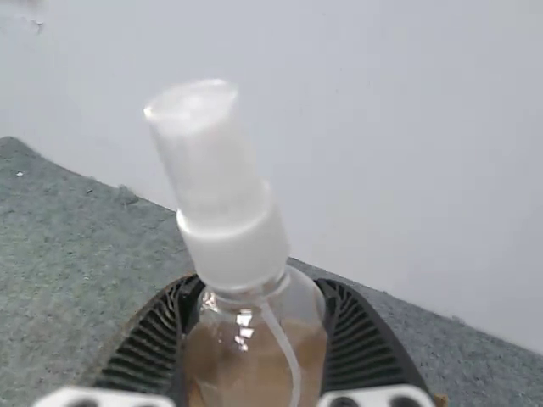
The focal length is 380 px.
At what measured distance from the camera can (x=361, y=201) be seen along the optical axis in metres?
0.377

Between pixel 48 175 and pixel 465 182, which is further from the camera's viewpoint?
pixel 48 175

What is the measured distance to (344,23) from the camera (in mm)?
330

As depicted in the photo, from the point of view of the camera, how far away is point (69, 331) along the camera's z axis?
0.306 metres

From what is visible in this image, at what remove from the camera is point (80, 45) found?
0.458 metres

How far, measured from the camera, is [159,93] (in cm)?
43.6

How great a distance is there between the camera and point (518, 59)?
286 mm

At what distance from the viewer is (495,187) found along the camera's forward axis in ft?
1.054

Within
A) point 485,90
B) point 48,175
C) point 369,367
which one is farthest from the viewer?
point 48,175

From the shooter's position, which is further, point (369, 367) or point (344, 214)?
point (344, 214)

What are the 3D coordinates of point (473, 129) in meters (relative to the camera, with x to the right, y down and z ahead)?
(0.159, -0.061, 0.314)

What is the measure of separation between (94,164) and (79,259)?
18.3 centimetres

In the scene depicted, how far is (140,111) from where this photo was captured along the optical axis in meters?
0.455

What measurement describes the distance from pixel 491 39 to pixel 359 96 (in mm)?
108

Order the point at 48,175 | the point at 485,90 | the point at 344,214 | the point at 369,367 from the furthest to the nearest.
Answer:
the point at 48,175 → the point at 344,214 → the point at 485,90 → the point at 369,367

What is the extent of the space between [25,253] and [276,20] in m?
0.332

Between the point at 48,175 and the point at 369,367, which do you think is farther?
the point at 48,175

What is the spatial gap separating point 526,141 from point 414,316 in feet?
0.610

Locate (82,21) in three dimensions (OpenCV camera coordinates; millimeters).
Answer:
(-228, -211, 444)

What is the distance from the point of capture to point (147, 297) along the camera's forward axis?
0.350 m

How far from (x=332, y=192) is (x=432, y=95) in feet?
0.418

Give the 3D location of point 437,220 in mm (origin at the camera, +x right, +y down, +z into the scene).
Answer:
(145, 16, 352)

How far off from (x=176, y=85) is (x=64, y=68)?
0.173 m
